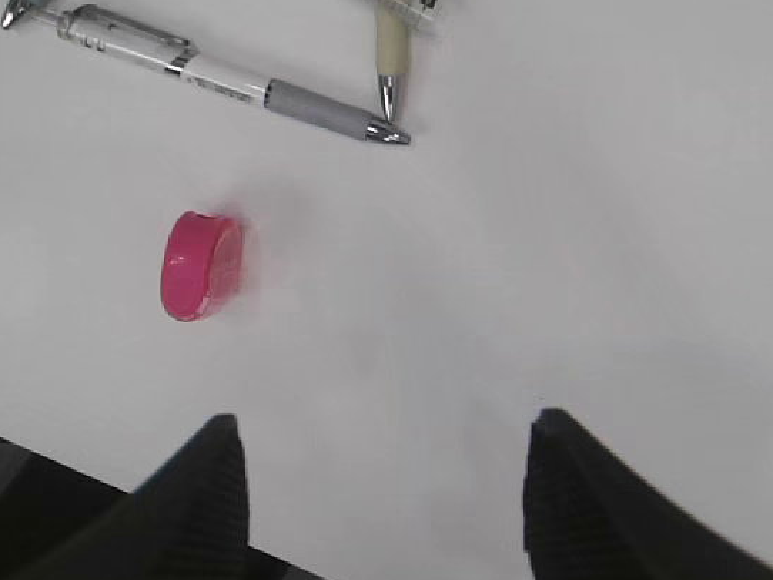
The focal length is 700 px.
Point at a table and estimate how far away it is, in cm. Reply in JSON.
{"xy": [377, 439], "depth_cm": 30.1}
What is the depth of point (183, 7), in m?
0.27
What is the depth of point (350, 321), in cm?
29.0
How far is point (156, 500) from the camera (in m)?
0.09
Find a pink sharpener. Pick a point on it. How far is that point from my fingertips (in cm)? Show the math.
Where the fingertips would meet: pixel (381, 431), depth ~ 12.1 cm
Pink sharpener: pixel (203, 265), depth ~ 25.6 cm
Ahead = object depth - fingertip depth = 25.6 - 12.1 = 13.5 cm
Right of the fingertips ~ -6.7 cm
Down from the fingertips ~ -3.2 cm
Distance = sqrt(ahead**2 + right**2 + down**2) = sqrt(13.5**2 + (-6.7)**2 + (-3.2)**2) = 15.4 cm
